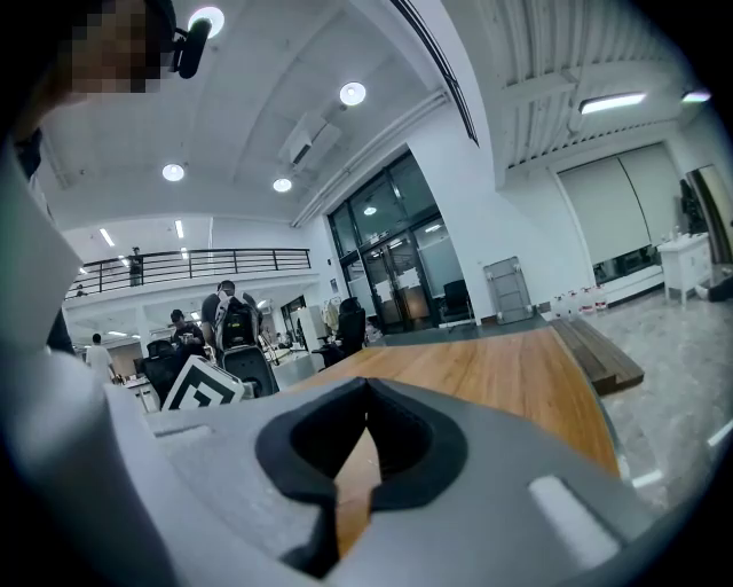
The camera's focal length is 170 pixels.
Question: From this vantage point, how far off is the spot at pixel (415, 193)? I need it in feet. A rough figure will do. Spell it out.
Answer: thirteen feet

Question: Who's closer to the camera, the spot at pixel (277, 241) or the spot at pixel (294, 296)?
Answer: the spot at pixel (277, 241)

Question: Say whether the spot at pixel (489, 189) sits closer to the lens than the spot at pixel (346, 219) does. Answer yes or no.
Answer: yes

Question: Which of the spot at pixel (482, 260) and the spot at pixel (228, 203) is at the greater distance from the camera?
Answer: the spot at pixel (228, 203)

